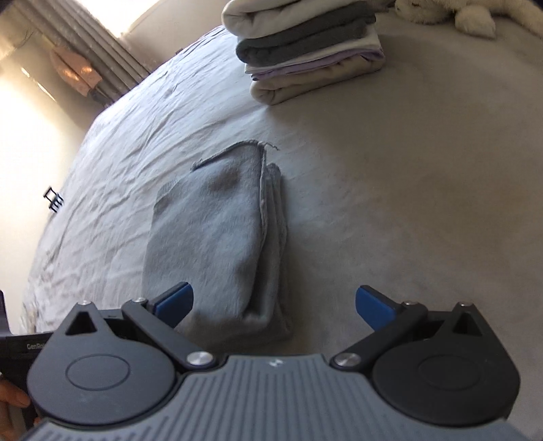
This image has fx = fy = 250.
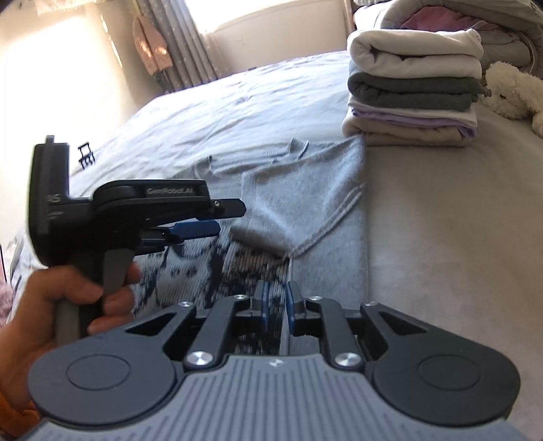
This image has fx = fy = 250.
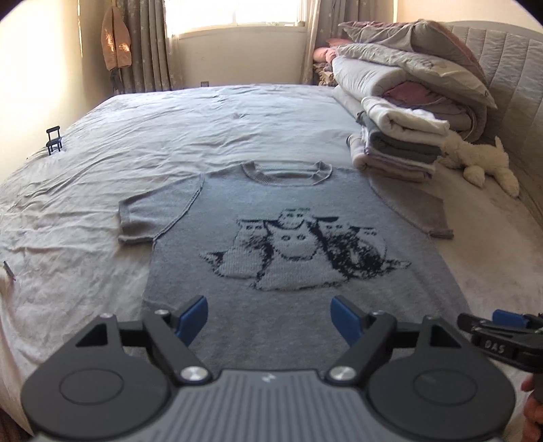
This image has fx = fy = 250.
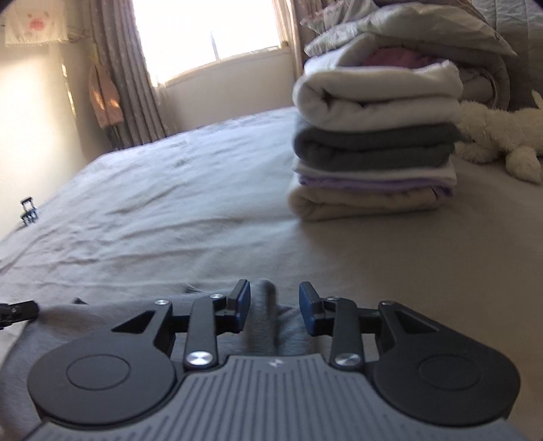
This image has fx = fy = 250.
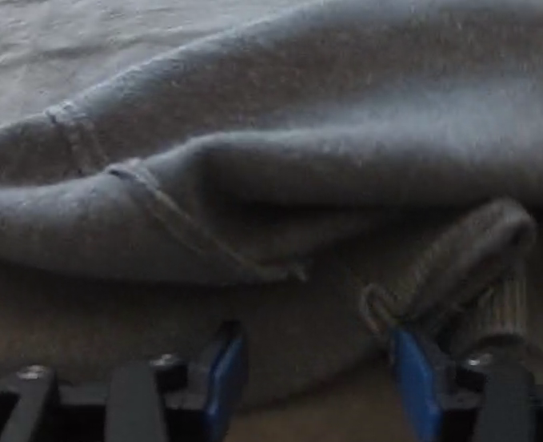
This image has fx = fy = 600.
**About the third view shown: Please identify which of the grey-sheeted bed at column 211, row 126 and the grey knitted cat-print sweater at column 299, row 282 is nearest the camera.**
the grey knitted cat-print sweater

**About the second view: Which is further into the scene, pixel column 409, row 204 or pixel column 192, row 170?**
pixel column 192, row 170

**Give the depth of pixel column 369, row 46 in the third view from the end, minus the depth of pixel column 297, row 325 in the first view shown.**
555 mm

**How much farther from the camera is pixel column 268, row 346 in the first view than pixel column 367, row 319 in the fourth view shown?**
79 mm

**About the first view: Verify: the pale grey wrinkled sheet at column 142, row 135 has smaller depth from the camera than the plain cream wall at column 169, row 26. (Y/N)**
Y

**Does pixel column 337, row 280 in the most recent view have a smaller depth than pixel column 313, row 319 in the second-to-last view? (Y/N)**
N

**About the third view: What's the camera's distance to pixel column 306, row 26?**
approximately 1702 mm

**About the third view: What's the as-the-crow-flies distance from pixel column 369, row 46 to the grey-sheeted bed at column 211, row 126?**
approximately 711 mm

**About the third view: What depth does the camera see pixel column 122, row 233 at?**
approximately 385 mm

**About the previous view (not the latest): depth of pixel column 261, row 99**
approximately 2099 mm

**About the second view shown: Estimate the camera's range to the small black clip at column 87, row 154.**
approximately 917 mm

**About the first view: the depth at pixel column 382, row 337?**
approximately 64 mm

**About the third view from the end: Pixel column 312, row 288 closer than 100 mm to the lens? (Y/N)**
N

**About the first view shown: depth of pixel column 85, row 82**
approximately 1546 mm

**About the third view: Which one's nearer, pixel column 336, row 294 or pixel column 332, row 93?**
pixel column 336, row 294

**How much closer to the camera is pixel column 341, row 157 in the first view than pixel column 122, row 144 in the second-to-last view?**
1915 mm

